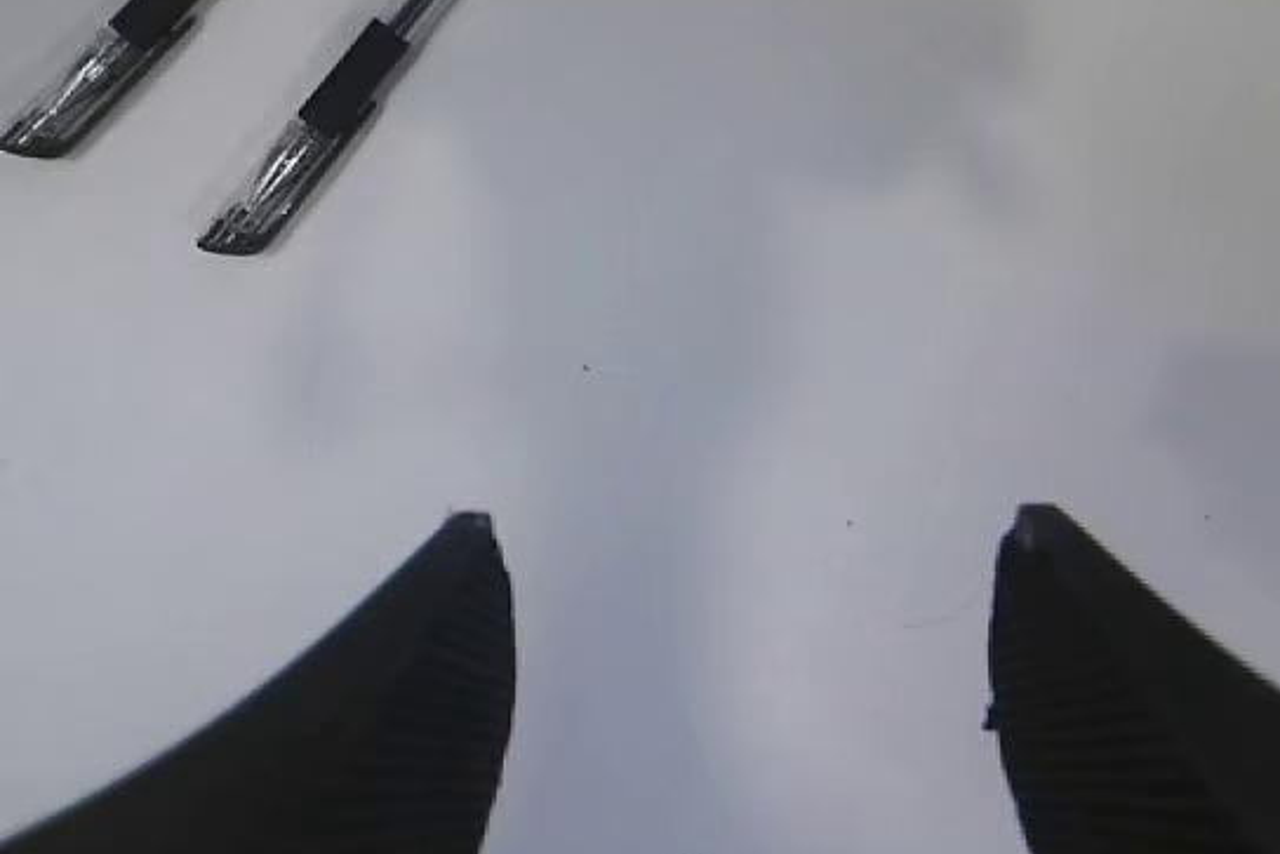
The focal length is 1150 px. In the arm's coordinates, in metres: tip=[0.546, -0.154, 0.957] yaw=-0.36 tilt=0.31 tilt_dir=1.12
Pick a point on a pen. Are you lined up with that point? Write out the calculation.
Pen: at (311, 144)
Where the gripper would land: (714, 327)
Gap right in the image ~ -0.096 m
Gap up in the image ~ 0.046 m
Image right, in the arm's axes = (cos(yaw), sin(yaw)) = (cos(-0.36), sin(-0.36)) = (0.936, -0.352)
Image up, in the arm's axes = (-sin(yaw), cos(yaw)) = (0.352, 0.936)
Move = gap right * image right + gap up * image up = -0.096 * (0.936, -0.352) + 0.046 * (0.352, 0.936) = (-0.074, 0.077) m
New position = tip + move = (0.546, -0.154) + (-0.074, 0.077) = (0.472, -0.077) m
Distance to move = sqrt((-0.074)**2 + 0.077**2) = 0.107 m
Lined up (within 0.02 m)? 0.107 >= 0.02, so no
